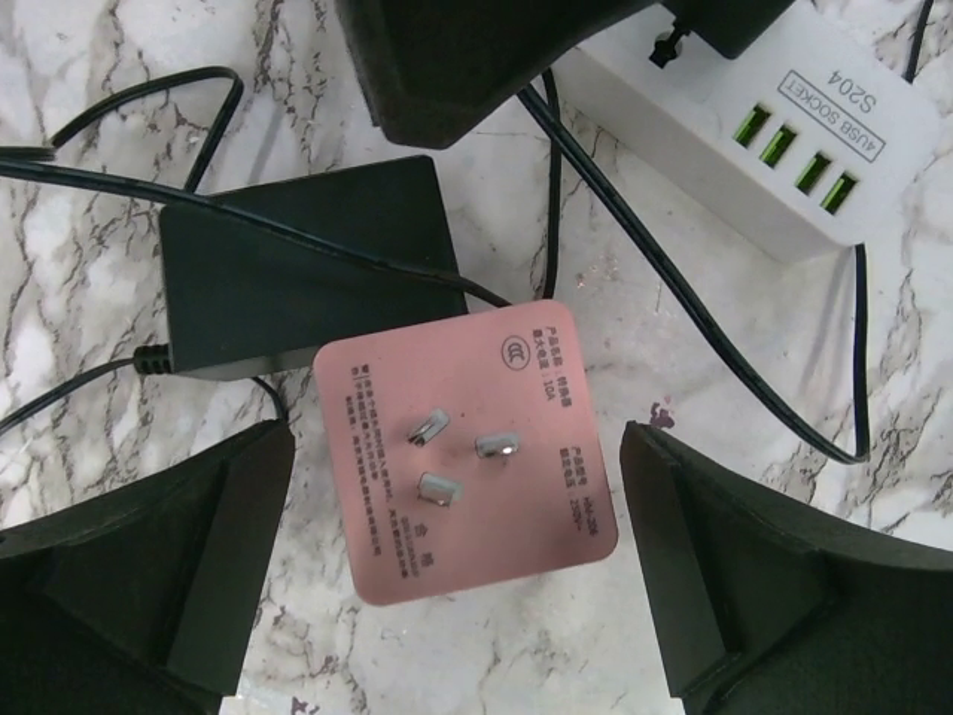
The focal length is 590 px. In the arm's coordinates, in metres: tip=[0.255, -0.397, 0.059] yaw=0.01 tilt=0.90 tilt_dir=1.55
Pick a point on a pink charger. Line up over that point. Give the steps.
Pink charger: pixel (471, 483)
Where the gripper would land: (455, 438)
Error right in the picture: about 0.004 m
Error up in the picture: about -0.008 m
Picture right, in the arm's axes = (cos(yaw), sin(yaw)) = (cos(0.01), sin(0.01)) = (1.000, 0.010)
Picture up, in the arm's axes = (-sin(yaw), cos(yaw)) = (-0.010, 1.000)
Move = error right * picture right + error up * picture up = 0.004 * (1.000, 0.010) + (-0.008) * (-0.010, 1.000) = (0.004, -0.008) m
Goal = tip + move = (0.255, -0.397) + (0.004, -0.008) = (0.259, -0.405) m
Distance to move = sqrt(0.004^2 + (-0.008)^2) = 0.009 m
Lined up before moving (within 0.02 m)? 0.009 < 0.02, so yes
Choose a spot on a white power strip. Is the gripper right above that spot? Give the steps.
White power strip: pixel (795, 137)
Where the gripper would land: (455, 438)
Error right in the picture: about 0.096 m
Error up in the picture: about 0.083 m
Picture right, in the arm's axes = (cos(yaw), sin(yaw)) = (cos(0.01), sin(0.01)) = (1.000, 0.010)
Picture up, in the arm's axes = (-sin(yaw), cos(yaw)) = (-0.010, 1.000)
Move = error right * picture right + error up * picture up = 0.096 * (1.000, 0.010) + 0.083 * (-0.010, 1.000) = (0.095, 0.084) m
Goal = tip + move = (0.255, -0.397) + (0.095, 0.084) = (0.350, -0.313) m
Distance to move = sqrt(0.095^2 + 0.084^2) = 0.127 m
Lined up (within 0.02 m)? 0.127 >= 0.02, so no
